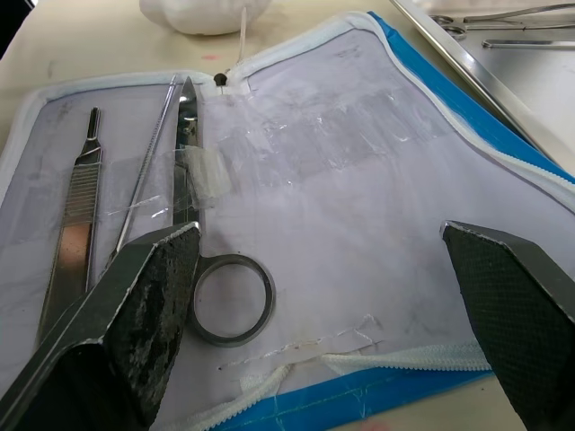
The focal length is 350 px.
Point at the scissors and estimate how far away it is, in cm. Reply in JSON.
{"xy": [186, 135], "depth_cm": 13.4}
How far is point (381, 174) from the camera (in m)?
0.116
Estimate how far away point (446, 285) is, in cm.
9.2
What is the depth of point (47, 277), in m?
0.099
